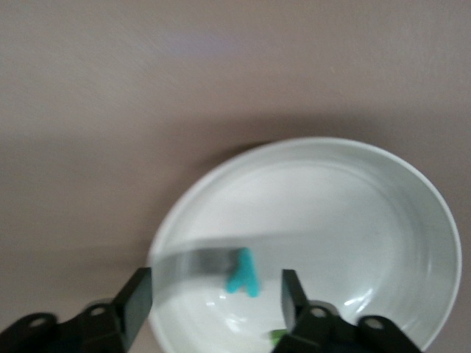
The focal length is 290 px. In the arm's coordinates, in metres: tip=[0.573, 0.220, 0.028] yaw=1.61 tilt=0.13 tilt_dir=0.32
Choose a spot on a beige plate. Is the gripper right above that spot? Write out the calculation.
Beige plate: pixel (383, 220)
Spot straight below the gripper: (219, 256)
Gap right in the image ≈ 0.109 m
Gap up in the image ≈ 0.024 m
Image right, in the arm's axes = (cos(yaw), sin(yaw)) = (cos(1.61), sin(1.61)) = (-0.039, 0.999)
Image up, in the arm's axes = (-sin(yaw), cos(yaw)) = (-0.999, -0.039)
Move = gap right × image right + gap up × image up = 0.109 × (-0.039, 0.999) + 0.024 × (-0.999, -0.039) = (-0.028, 0.108) m
Target = tip + move = (0.573, 0.220) + (-0.028, 0.108) = (0.545, 0.328) m
Length of the move = √((-0.028)² + 0.108²) = 0.112 m
Lined up (within 0.02 m)? 0.112 ≥ 0.02, so no
